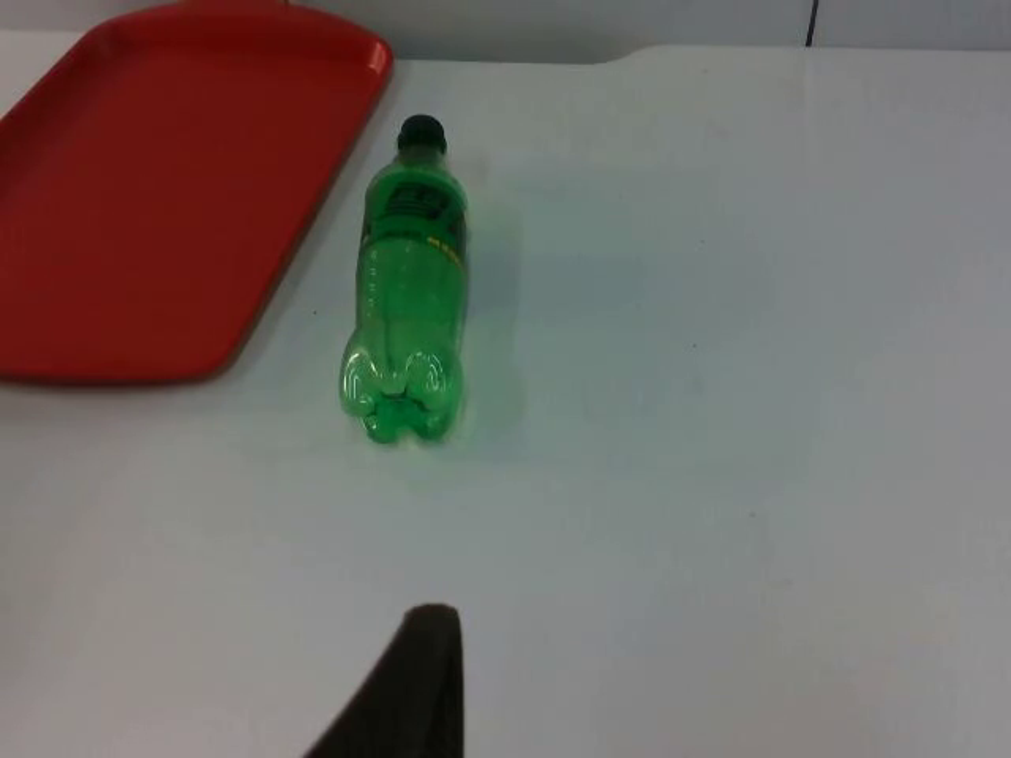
[request] Edge to edge, how wide is the green bottle near (402, 379)?
[reply] around 2.3 inches
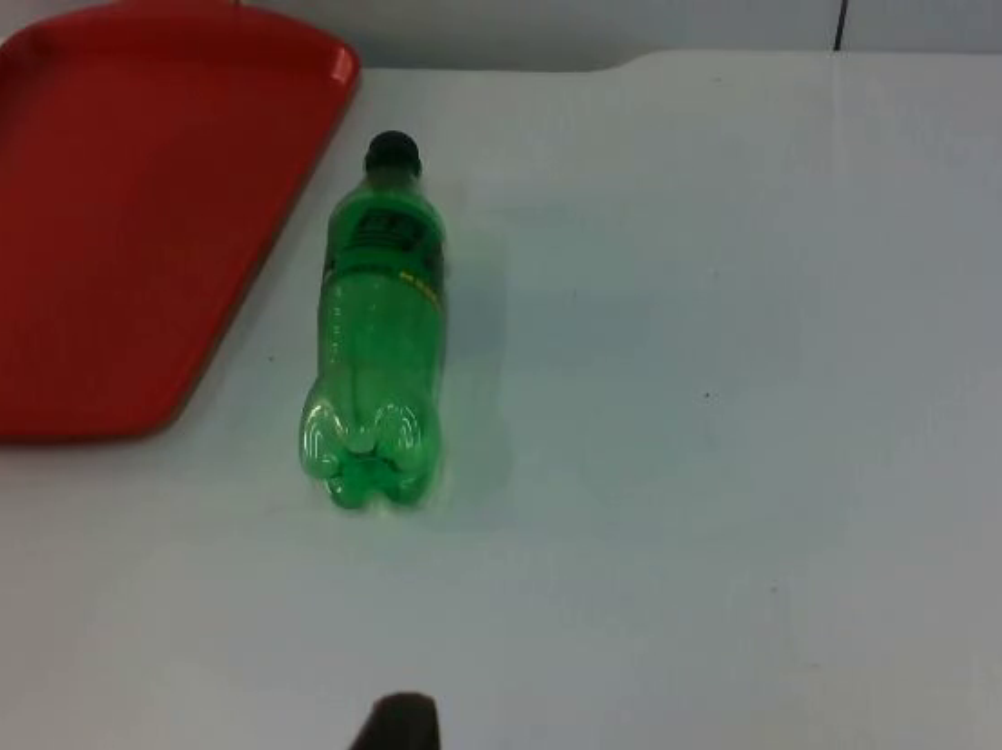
[request] Edge to edge, how wide is the bottle near (370, 430)?
[reply] around 2.3 inches
